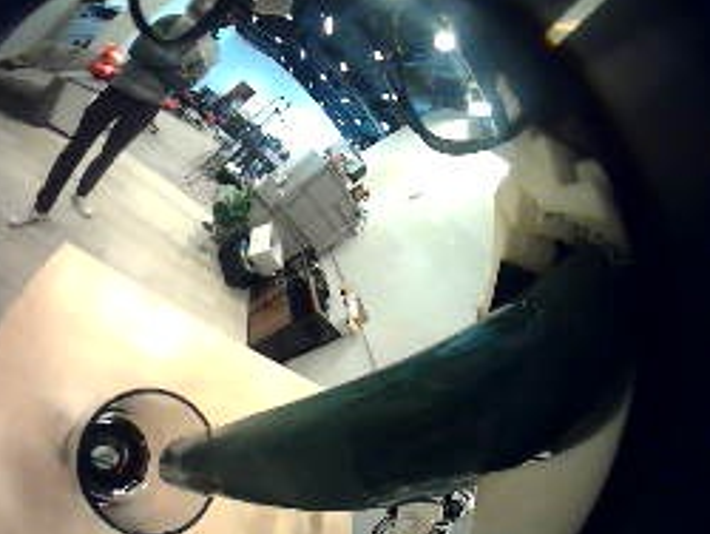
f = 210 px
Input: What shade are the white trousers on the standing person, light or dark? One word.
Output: Dark
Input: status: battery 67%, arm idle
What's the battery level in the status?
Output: Battery is at 67%.
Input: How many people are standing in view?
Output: There is one person standing in view.
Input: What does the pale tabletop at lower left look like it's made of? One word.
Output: Wood
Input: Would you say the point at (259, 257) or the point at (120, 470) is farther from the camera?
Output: The point at (259, 257)
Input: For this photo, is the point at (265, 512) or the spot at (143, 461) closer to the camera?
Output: The spot at (143, 461)
